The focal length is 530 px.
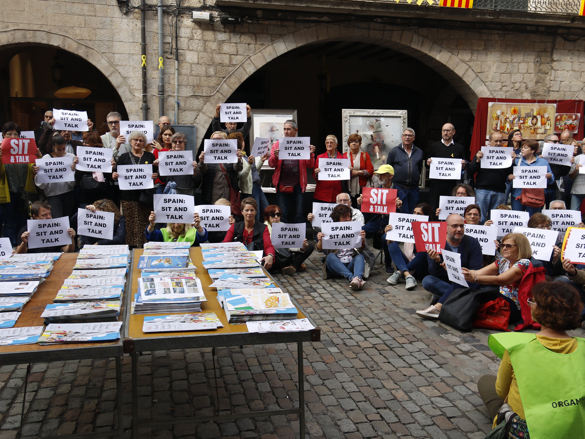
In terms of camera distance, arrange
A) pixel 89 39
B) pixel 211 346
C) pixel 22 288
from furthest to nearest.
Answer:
pixel 89 39 → pixel 22 288 → pixel 211 346

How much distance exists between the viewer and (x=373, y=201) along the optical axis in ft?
25.8

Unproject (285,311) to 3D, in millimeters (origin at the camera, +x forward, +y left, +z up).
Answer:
(3129, 43, -548)

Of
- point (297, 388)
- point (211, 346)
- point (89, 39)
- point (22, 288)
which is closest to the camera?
point (211, 346)

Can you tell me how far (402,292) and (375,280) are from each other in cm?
63

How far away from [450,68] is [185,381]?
36.2ft

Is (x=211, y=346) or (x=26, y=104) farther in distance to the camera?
(x=26, y=104)

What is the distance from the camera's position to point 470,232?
22.0 ft

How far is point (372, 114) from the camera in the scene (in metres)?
10.6

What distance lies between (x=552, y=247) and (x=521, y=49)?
8800 millimetres

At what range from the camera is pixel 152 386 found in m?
4.22

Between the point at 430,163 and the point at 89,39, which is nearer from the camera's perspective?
the point at 430,163

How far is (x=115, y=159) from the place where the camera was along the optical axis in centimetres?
750

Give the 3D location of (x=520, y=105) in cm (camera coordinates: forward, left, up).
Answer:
(1300, -555, 277)

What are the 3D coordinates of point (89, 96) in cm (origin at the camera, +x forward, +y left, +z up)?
(1421, 557, 337)

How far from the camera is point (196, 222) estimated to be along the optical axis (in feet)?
21.3

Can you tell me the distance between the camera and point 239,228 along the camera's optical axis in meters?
7.22

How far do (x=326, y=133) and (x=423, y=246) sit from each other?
10.2 meters

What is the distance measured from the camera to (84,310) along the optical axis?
3.07 metres

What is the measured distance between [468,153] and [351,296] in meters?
11.7

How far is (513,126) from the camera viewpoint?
1306cm

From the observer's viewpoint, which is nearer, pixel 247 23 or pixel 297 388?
pixel 297 388

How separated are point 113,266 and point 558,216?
5.86 meters
